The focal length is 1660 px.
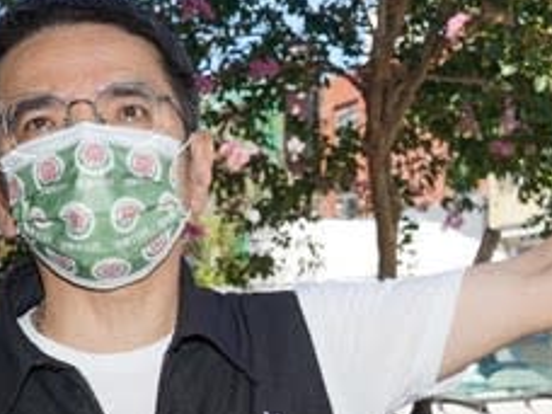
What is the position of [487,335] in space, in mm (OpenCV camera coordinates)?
(278, 169, 2160)

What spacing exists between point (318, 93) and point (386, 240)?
44.6 inches

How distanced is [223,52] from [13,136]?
407 cm

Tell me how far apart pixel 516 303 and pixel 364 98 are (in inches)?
151

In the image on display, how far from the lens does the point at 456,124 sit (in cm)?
642

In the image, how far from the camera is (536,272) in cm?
215

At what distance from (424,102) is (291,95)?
52 centimetres

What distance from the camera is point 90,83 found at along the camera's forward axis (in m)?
2.14

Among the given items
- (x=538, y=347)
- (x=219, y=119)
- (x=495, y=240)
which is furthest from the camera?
(x=538, y=347)

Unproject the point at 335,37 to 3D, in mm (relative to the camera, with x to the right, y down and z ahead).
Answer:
(221, -630, 6176)

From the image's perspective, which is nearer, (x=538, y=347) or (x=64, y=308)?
(x=64, y=308)

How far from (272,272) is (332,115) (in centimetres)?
77

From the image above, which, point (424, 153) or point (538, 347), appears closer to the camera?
point (424, 153)

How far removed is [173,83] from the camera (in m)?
2.21

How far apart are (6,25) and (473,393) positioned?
836 centimetres

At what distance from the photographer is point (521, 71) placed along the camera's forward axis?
6.00 meters

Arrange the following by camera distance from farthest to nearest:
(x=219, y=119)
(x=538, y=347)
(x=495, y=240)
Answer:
(x=538, y=347) > (x=219, y=119) > (x=495, y=240)

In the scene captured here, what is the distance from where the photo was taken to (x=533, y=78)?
19.6 ft

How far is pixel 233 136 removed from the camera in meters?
7.01

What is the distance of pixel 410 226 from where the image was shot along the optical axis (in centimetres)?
775

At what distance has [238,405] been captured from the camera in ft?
6.60

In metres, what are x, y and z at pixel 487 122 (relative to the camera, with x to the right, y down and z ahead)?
(0.80, -0.32, 6.21)

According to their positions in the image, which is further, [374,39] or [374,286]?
[374,39]
